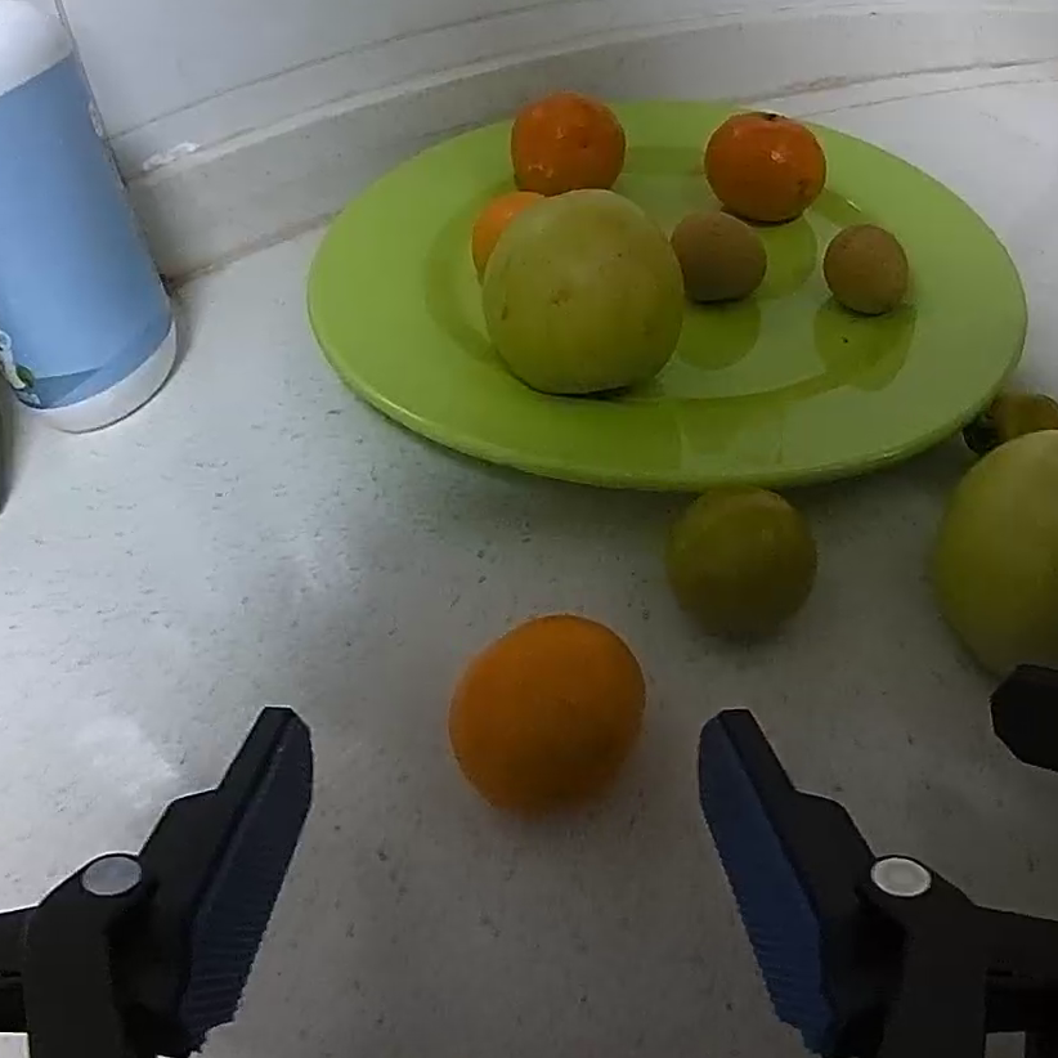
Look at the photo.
Ignore everything else; how wide is the orange (centimetres)? A rough figure will do.
=> 3 cm.
Along the viewing direction, how far away is the orange (centimetres)? A rough figure will do.
=> 12 cm.
